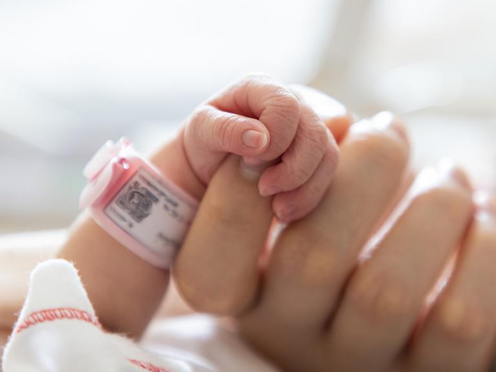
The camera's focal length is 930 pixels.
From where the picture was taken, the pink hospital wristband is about 221 millimeters away.
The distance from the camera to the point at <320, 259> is 220 millimeters.
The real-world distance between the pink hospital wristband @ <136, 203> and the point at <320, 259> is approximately 46 millimeters.
